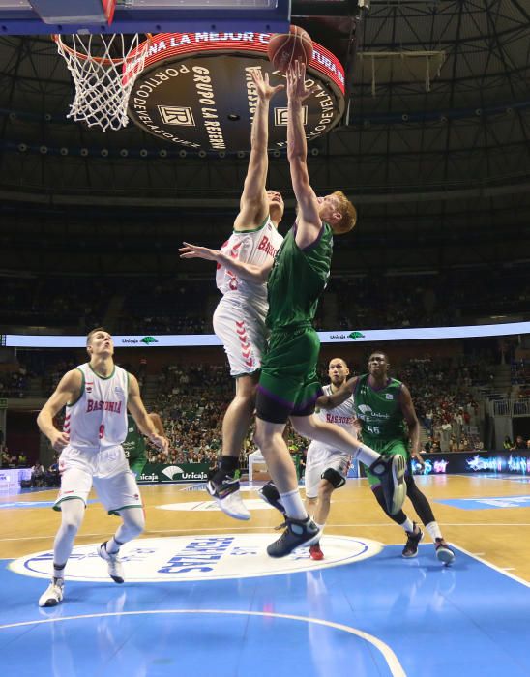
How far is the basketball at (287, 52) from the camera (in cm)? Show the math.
Edge pixels: (305, 30), (274, 70)
Real size ~ 31.7 cm
Size in the image = sqrt((305 - 274)**2 + (70 - 30)**2) = 51 px
Focal length ~ 650 px
Depth = focal length * real size / size in the image = 650 * 31.7 / 51 = 404.0 cm
